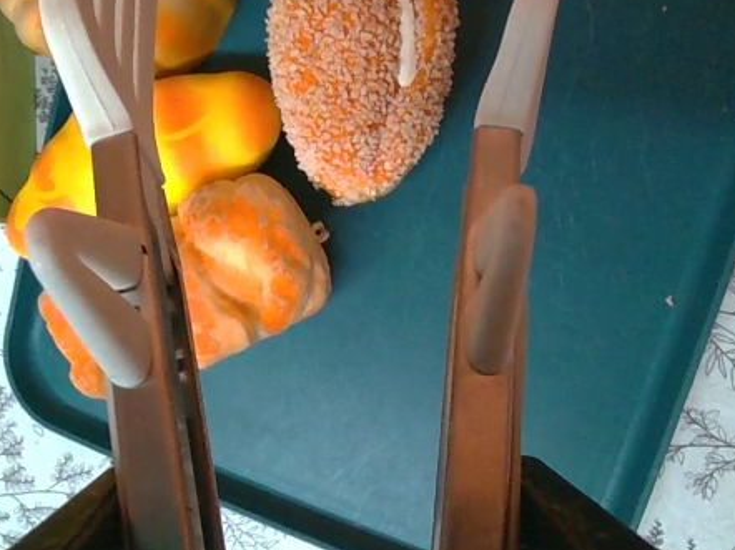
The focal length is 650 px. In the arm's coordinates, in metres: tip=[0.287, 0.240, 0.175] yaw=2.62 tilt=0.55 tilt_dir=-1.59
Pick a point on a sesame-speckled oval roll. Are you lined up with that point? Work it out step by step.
Sesame-speckled oval roll: pixel (361, 37)
Spot straight below the gripper: (438, 359)
Gap right in the image ≈ -0.016 m
Gap up in the image ≈ 0.105 m
Image right, in the arm's axes = (cos(yaw), sin(yaw)) = (cos(2.62), sin(2.62)) = (-0.867, 0.498)
Image up, in the arm's axes = (-sin(yaw), cos(yaw)) = (-0.498, -0.867)
Move = gap right × image right + gap up × image up = -0.016 × (-0.867, 0.498) + 0.105 × (-0.498, -0.867) = (-0.038, -0.099) m
Target = tip + move = (0.287, 0.240) + (-0.038, -0.099) = (0.249, 0.141) m
Length of the move = √((-0.038)² + (-0.099)²) = 0.106 m
Lined up (within 0.02 m)? 0.106 ≥ 0.02, so no
